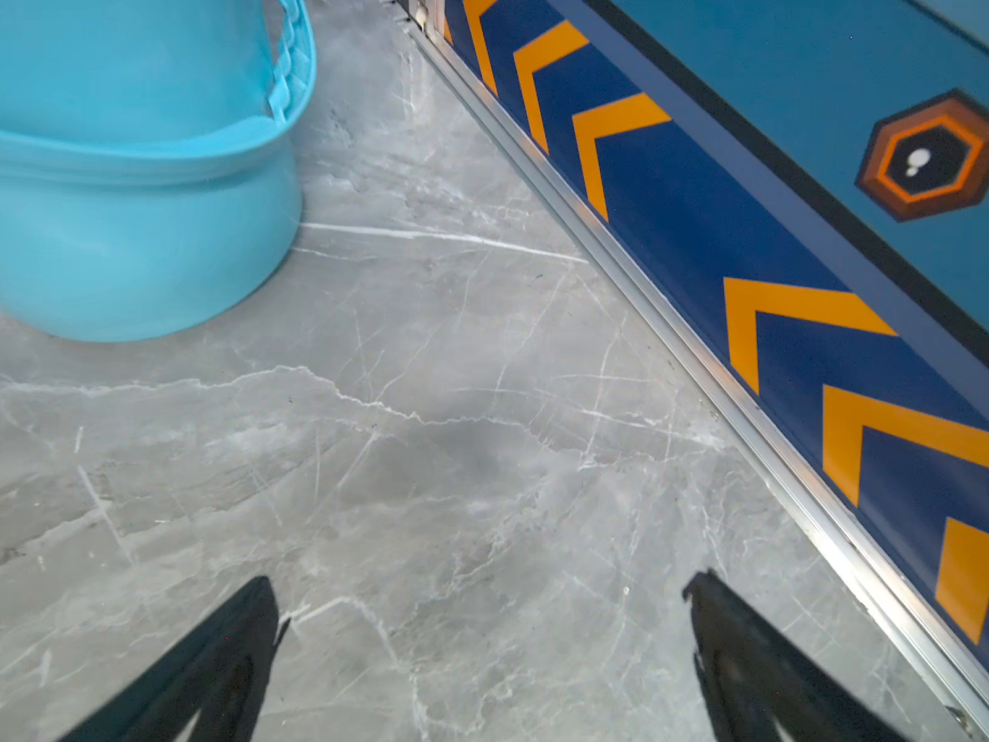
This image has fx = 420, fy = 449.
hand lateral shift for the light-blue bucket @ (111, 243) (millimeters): left by 139
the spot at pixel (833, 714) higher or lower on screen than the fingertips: lower
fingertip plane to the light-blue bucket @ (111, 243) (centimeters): 9
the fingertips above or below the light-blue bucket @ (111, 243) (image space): below
